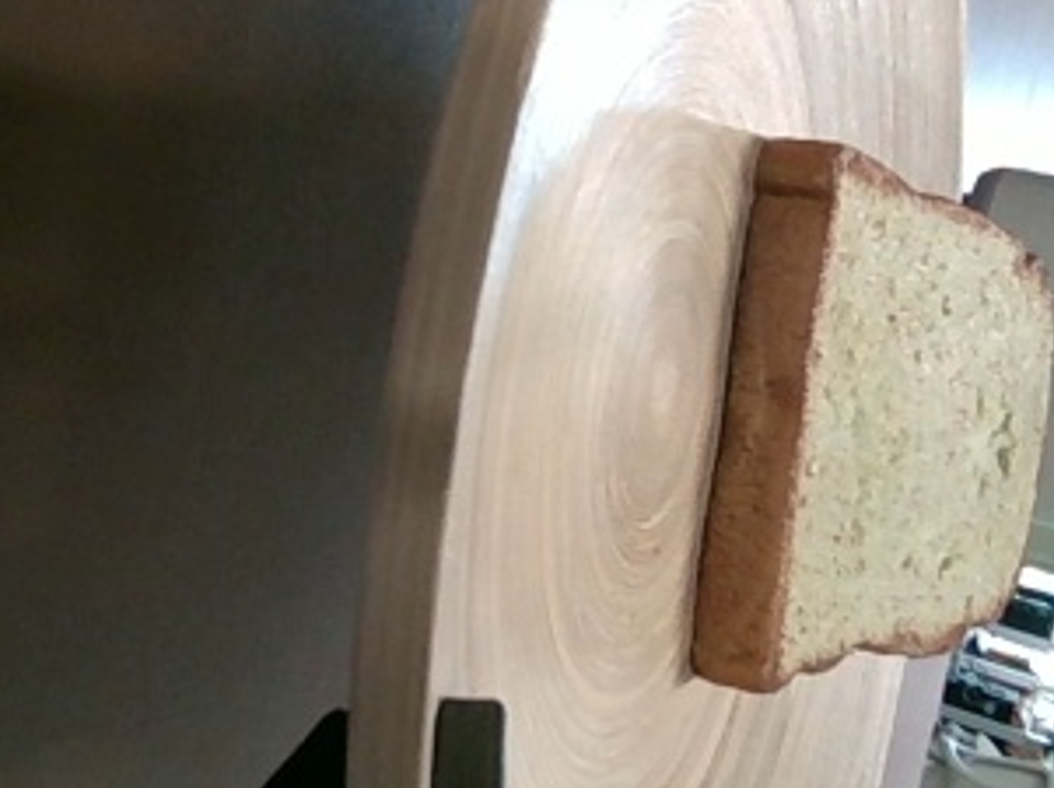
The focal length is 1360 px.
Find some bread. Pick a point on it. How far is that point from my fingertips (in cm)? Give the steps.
Where the fingertips would meet: at (398, 780), depth ≈ 16.4 cm
Bread: at (898, 411), depth ≈ 30.4 cm
Forward = object depth - fingertip depth = 30.4 - 16.4 = 14.0 cm
Right of the fingertips ≈ 10.3 cm
Down from the fingertips ≈ -3.0 cm
Total distance = sqrt(forward^2 + right^2 + down^2) = sqrt(14.0^2 + 10.3^2 + (-3.0)^2) = 17.6 cm
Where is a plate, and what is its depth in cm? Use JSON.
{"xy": [649, 218], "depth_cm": 23.1}
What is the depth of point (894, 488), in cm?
30.8
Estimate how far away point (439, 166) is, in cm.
13.3
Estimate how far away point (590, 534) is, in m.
0.223
